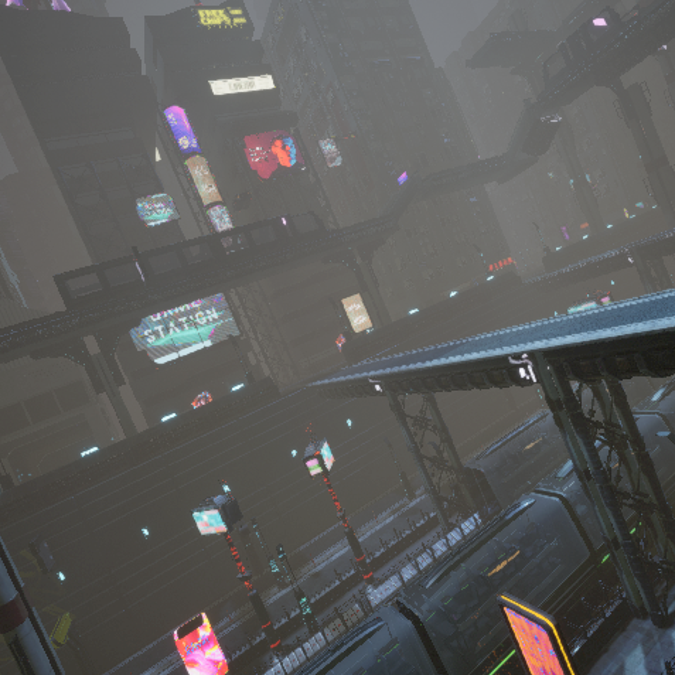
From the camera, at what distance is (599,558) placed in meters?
18.8

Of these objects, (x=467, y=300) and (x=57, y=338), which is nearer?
(x=57, y=338)

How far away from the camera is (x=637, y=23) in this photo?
36.9m

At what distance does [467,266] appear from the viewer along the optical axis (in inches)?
2417

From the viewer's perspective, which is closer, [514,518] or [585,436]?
[585,436]

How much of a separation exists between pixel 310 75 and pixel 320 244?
3336cm

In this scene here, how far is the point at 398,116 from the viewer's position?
200ft

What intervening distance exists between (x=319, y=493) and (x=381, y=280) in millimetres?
33514

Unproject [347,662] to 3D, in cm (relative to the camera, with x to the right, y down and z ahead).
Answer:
(63, 1688, 2358)

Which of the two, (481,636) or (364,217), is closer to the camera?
(481,636)

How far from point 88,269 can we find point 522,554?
35364mm

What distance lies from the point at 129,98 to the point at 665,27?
2021 inches

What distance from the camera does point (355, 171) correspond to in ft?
204

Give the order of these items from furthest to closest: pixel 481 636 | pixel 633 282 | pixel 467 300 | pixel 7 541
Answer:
pixel 633 282 → pixel 467 300 → pixel 7 541 → pixel 481 636

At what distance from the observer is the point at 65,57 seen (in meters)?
48.1

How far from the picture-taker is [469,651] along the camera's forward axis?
17027 millimetres

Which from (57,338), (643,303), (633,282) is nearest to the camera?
(643,303)

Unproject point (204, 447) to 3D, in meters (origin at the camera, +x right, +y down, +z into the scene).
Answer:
(-10.32, 8.74, 37.09)

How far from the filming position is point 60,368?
166 feet

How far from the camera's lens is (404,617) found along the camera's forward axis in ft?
53.3

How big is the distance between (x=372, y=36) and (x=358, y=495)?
60773 mm

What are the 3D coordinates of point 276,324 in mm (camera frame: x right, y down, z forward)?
(-6593, -1454, 52099)

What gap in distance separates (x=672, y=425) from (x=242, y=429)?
1189 inches
